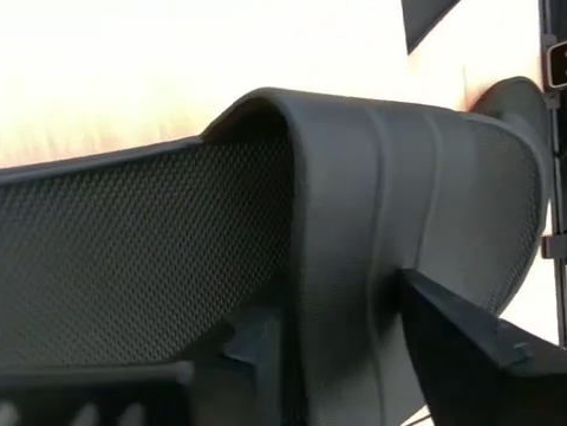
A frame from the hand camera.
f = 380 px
The distance of the surface at column 259, row 245 from the surface at column 336, row 376 is about 1.6 inches.
By my estimate, the surface at column 416, row 311 is 3.5 inches from the camera.
The actual distance between the surface at column 363, row 201 and the surface at column 339, row 363 is close to 1.7 inches.
Relative to the camera, the surface at column 339, row 363 sits at a depth of 3.8 inches.
